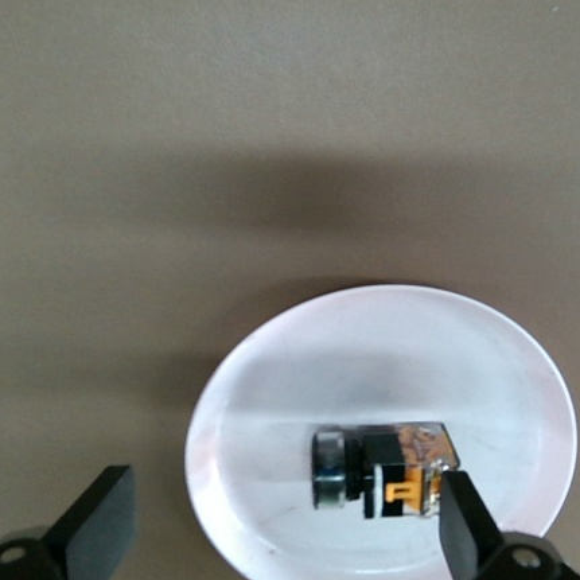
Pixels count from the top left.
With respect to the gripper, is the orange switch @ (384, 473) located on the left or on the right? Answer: Going by the photo, right.
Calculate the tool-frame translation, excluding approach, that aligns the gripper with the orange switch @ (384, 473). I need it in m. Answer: You'd move 0.037 m to the right and 0.027 m down.
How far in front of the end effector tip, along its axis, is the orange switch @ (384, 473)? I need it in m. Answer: The orange switch @ (384, 473): 0.063 m.
